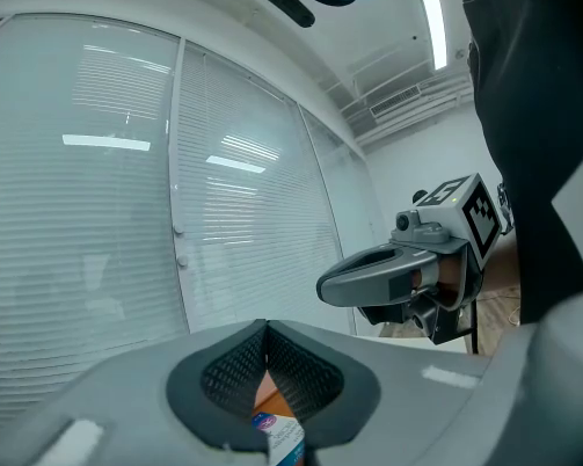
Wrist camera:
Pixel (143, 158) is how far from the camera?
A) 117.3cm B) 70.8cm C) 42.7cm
C) 42.7cm

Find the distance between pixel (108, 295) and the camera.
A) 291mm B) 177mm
A) 291mm

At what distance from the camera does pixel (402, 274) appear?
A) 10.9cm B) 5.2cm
A) 10.9cm

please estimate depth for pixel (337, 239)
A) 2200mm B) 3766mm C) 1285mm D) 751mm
C) 1285mm

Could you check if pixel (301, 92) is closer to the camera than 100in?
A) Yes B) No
A) Yes

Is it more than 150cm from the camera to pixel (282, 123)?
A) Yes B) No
B) No

